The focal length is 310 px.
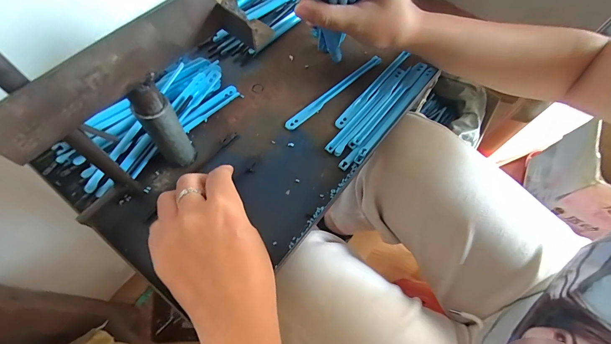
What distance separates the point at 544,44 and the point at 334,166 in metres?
0.243

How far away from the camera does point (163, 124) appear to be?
0.233 meters

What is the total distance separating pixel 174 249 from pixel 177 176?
10.3 centimetres

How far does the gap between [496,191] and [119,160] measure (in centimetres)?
39.7

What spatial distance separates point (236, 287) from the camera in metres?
0.194

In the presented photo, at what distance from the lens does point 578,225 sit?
577mm

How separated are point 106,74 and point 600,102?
0.447m

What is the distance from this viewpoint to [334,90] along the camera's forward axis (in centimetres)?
33.2

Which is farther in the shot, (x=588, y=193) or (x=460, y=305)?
(x=588, y=193)

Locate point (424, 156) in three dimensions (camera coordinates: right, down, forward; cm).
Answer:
(13.8, -1.8, 35.9)

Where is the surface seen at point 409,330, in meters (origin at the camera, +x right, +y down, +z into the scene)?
(0.116, 0.176, 0.344)

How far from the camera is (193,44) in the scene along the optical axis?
8.29 inches

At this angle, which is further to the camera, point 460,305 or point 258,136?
point 460,305

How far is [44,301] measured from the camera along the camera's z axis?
509 mm

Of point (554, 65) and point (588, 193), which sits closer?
point (554, 65)

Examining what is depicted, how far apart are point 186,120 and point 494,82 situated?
33.3cm

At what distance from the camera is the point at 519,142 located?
97.1 centimetres

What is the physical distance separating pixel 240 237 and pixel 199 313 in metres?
0.052

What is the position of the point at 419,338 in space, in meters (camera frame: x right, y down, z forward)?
(0.126, 0.185, 0.343)

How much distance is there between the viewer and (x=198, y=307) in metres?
0.194

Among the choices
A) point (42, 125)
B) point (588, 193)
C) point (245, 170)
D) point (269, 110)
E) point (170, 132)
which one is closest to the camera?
point (42, 125)

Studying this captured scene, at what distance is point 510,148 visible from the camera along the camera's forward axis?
1005mm

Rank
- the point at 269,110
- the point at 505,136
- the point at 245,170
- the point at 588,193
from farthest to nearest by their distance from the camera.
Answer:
the point at 505,136
the point at 588,193
the point at 269,110
the point at 245,170
